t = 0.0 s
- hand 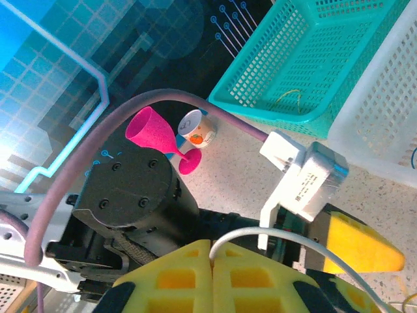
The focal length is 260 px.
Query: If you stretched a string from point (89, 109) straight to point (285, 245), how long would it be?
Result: Best guess: 603 millimeters.
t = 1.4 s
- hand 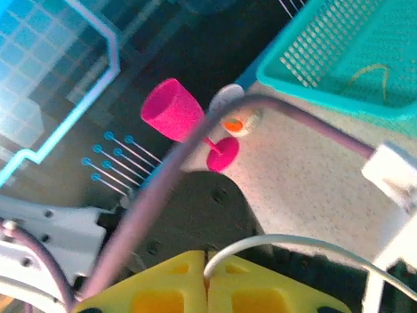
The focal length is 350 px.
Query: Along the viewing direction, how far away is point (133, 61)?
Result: Depth: 661 millimeters.
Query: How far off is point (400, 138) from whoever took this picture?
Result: 430 millimeters from the camera.
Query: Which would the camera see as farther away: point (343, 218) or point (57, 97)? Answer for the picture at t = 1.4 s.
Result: Point (57, 97) is farther.
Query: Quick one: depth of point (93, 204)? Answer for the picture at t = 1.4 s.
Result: It's 773 millimeters away.
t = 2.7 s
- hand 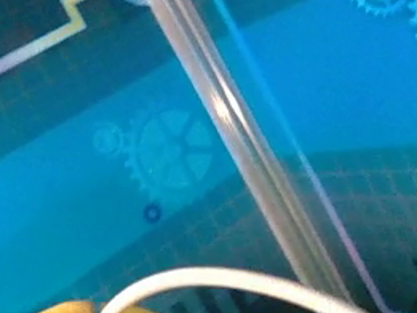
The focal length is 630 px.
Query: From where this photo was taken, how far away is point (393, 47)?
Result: Estimated at 667 millimeters.
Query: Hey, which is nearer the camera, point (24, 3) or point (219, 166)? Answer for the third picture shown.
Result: Should be point (24, 3).
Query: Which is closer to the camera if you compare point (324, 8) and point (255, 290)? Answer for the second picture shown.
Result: That would be point (255, 290).
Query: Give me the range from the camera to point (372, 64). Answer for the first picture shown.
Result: It's roughly 307 millimeters from the lens.
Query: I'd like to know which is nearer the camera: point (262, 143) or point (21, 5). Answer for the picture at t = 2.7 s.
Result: Point (21, 5) is closest.
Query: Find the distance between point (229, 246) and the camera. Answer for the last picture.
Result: 938 millimeters from the camera.
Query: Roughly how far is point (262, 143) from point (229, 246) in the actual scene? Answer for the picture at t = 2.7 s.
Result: I get 158 millimeters.
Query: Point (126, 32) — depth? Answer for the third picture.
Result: Approximately 880 millimeters.
